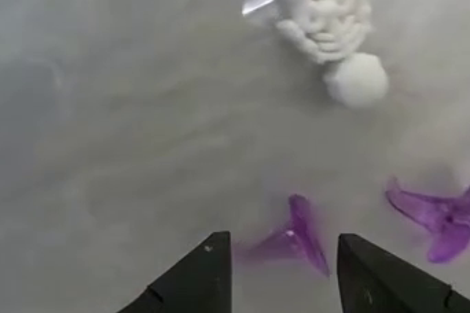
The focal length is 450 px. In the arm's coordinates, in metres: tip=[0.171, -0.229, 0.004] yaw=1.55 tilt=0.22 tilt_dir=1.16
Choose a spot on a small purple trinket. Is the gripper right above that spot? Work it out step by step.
Small purple trinket: at (292, 240)
Where the gripper would land: (279, 236)
Error right in the image ~ 0.004 m
Error up in the image ~ -0.002 m
Image right, in the arm's axes = (cos(yaw), sin(yaw)) = (cos(1.55), sin(1.55)) = (0.021, 1.000)
Image up, in the arm's axes = (-sin(yaw), cos(yaw)) = (-1.000, 0.021)
Move = error right * image right + error up * image up = 0.004 * (0.021, 1.000) + (-0.002) * (-1.000, 0.021) = (0.002, 0.004) m
New position = tip + move = (0.171, -0.229) + (0.002, 0.004) = (0.173, -0.225) m
Length of the move = sqrt(0.002**2 + 0.004**2) = 0.004 m
Lined up (within 0.02 m)? 0.004 < 0.02, so yes
